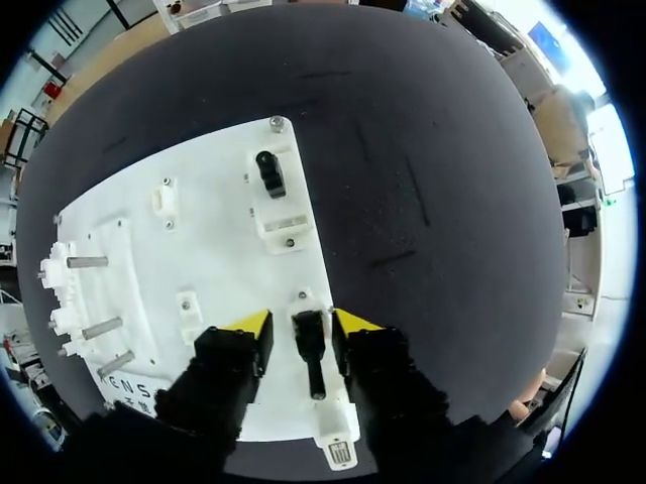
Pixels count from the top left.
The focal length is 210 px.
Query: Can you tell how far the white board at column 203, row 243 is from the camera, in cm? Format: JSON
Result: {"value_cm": 12.5}
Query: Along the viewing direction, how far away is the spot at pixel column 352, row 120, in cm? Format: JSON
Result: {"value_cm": 14.4}
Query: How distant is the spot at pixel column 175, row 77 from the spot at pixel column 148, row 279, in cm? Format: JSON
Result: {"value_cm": 19.5}
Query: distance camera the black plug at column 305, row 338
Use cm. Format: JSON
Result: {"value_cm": 9.8}
